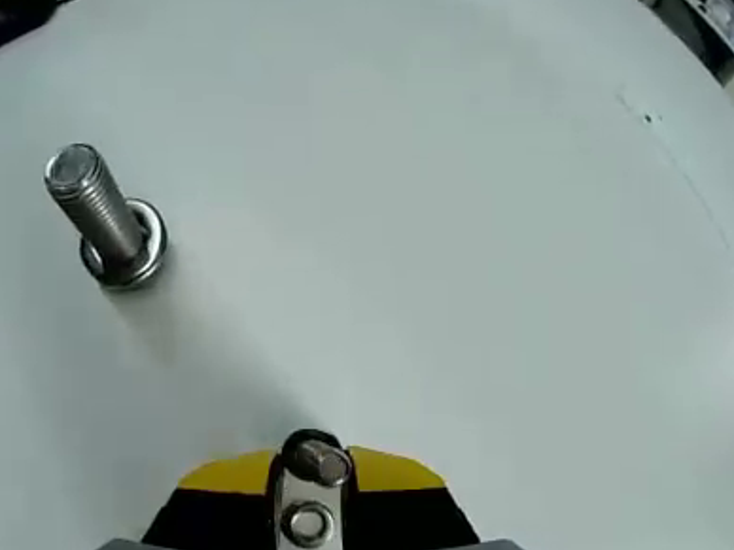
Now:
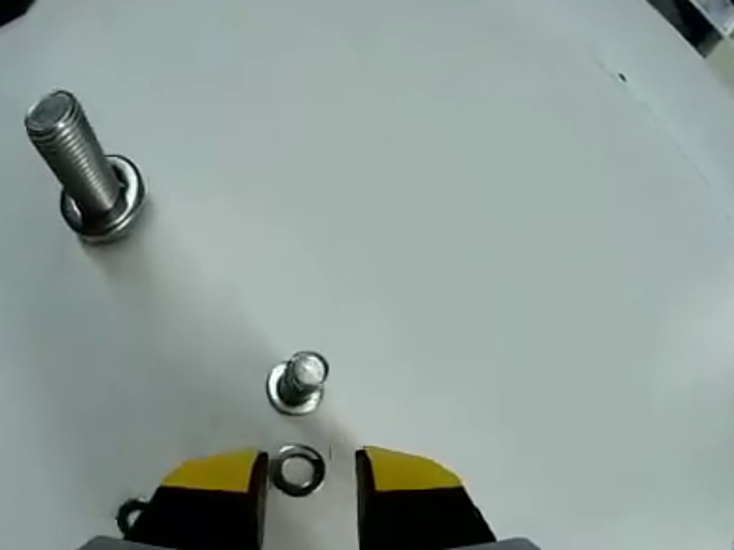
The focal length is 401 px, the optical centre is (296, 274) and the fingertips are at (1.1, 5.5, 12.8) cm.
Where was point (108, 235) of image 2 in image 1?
[131, 284]
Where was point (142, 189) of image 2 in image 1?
[165, 239]
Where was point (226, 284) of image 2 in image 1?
[249, 325]
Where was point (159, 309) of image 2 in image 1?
[183, 357]
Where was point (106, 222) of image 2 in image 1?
[130, 270]
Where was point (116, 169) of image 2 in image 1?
[138, 214]
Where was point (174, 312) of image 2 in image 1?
[198, 361]
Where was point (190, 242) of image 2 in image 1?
[214, 288]
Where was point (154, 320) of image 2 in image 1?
[177, 368]
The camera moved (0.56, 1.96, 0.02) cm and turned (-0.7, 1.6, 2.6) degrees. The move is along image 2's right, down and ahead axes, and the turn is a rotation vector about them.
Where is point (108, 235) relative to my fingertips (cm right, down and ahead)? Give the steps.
Same point in image 1: (131, 284)
Lens distortion: too large to triangulate
Depth: about 14.4 cm
Right of the camera: about -7.3 cm
Down from the camera: about -1.5 cm
From the fingertips = (right, down, depth) - fingertips = (-7.3, -1.5, 14.4) - (1.1, 5.5, 12.8) = (-8.4, -7.0, 1.6) cm
Is that point where the fingertips would close? no
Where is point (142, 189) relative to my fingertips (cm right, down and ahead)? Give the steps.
Same point in image 1: (165, 239)
Lens distortion: too large to triangulate
Depth: about 14.8 cm
Right of the camera: about -6.1 cm
Down from the camera: about -3.4 cm
From the fingertips = (right, down, depth) - fingertips = (-6.1, -3.4, 14.8) - (1.1, 5.5, 12.8) = (-7.2, -8.9, 2.0) cm
Is that point where the fingertips would close? no
